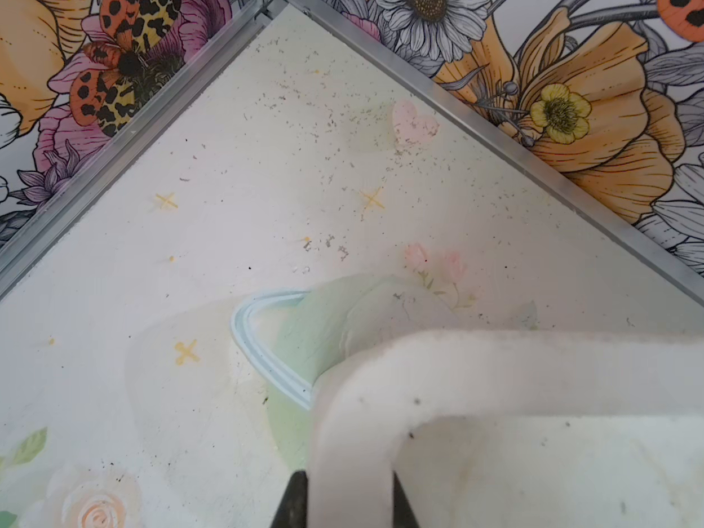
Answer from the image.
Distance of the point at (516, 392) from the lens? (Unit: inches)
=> Around 2.8 in.
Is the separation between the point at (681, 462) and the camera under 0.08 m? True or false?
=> False.
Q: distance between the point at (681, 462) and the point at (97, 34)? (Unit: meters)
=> Somewhere around 0.446 m.
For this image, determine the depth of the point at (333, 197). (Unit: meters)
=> Roughly 0.373 m.
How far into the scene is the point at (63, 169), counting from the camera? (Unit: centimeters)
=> The depth is 35.9 cm.
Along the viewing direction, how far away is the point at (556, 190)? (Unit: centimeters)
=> Estimated at 39.3 cm.
